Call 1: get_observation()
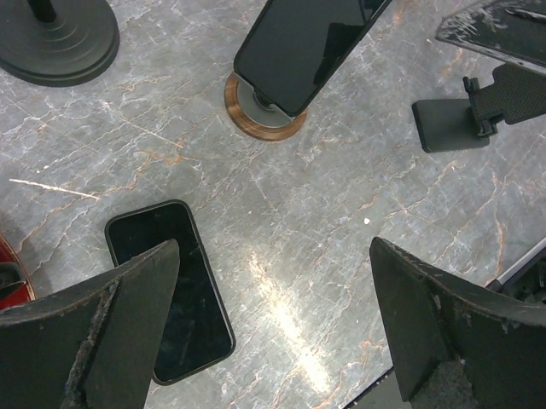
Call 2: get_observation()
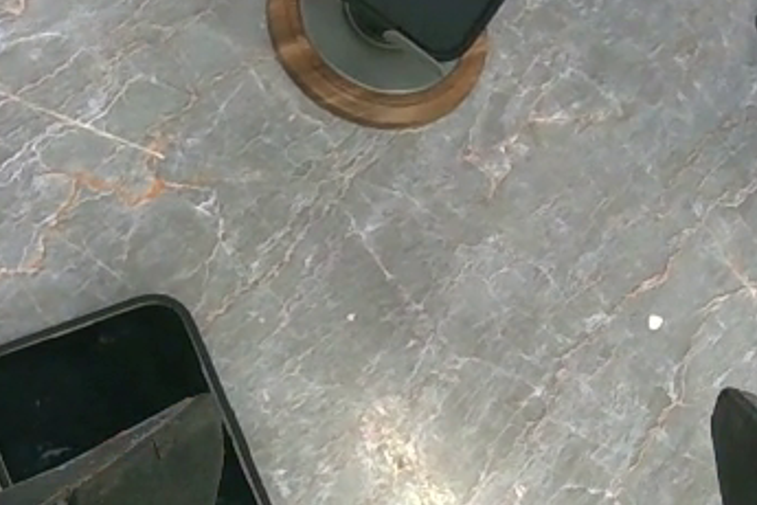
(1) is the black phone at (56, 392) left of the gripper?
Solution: yes
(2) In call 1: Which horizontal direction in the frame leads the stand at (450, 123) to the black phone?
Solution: left
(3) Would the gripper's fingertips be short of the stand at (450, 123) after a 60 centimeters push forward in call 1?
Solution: no
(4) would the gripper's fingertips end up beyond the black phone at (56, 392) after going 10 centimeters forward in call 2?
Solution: yes
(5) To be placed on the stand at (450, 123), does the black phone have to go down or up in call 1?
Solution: up
